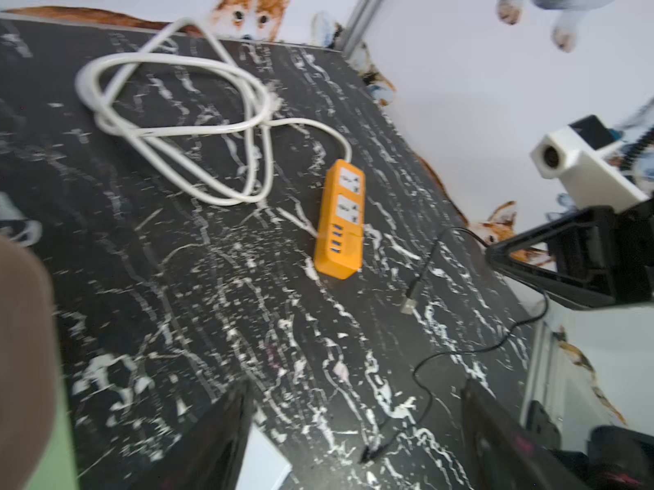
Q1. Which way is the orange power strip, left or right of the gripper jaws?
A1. Left.

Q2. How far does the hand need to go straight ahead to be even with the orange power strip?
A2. 9.8 inches.

